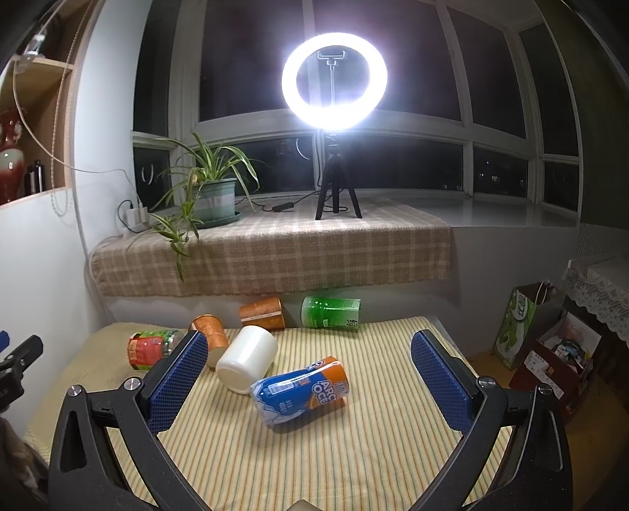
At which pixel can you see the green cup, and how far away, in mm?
(331, 312), 457 mm

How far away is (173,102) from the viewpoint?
0.910m

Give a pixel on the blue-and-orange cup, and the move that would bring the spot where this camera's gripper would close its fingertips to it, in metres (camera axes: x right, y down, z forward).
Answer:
(300, 393), offset (-0.012, 0.127, 0.138)

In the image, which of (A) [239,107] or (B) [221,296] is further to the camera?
(A) [239,107]

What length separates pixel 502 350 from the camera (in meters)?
0.551

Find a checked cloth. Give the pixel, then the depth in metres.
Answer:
(275, 252), 0.474 metres

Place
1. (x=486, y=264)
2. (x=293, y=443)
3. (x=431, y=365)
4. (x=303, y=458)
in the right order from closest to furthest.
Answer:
(x=431, y=365)
(x=303, y=458)
(x=293, y=443)
(x=486, y=264)

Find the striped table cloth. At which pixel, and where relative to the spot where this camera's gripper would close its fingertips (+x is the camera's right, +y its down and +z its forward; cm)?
[353,452], offset (5.2, 19.7, 9.4)

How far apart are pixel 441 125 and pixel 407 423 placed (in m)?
1.393

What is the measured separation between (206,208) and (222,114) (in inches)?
31.37

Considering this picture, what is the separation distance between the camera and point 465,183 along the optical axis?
3.821ft

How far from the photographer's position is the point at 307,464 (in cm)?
21.2

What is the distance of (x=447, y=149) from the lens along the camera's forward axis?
1118 millimetres

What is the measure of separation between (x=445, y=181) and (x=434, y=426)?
1326mm

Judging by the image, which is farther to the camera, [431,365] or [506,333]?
[506,333]

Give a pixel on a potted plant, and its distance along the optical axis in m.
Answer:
[215, 197], 0.557 m

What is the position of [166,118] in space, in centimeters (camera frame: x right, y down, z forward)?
(-73.6, -73.3, 92.5)

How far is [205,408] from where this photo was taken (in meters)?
0.288

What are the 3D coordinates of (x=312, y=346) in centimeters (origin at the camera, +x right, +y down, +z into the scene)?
(0.5, 15.9, 42.9)

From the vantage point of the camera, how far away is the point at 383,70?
384 millimetres

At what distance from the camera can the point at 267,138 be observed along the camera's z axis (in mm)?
1080

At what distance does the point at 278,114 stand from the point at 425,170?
0.833 metres

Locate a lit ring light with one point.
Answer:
(334, 78)
